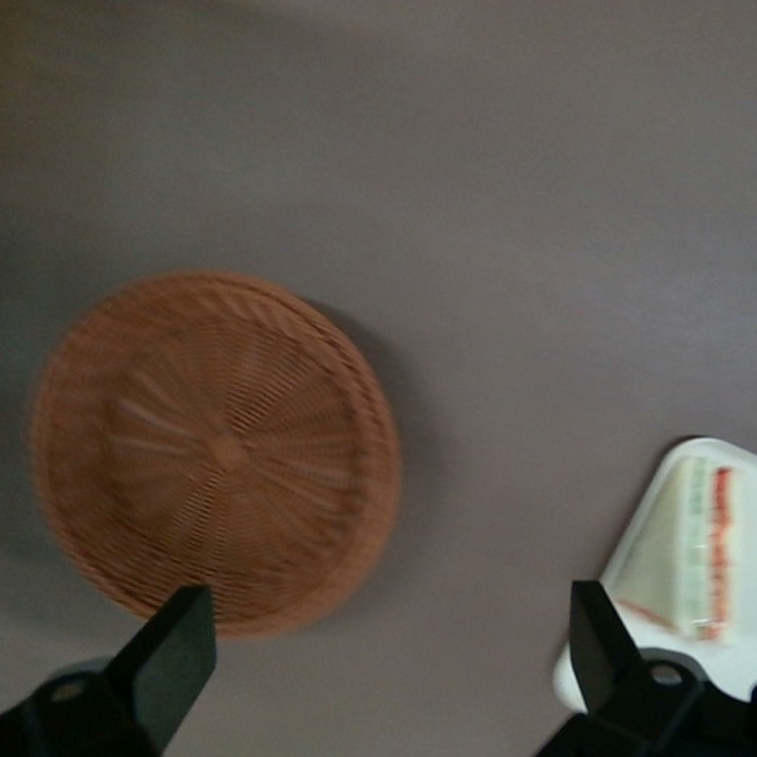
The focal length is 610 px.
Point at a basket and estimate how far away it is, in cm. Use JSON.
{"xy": [215, 448], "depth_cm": 51.3}
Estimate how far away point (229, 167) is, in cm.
49.0
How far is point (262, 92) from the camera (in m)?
0.480
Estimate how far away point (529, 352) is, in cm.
49.8
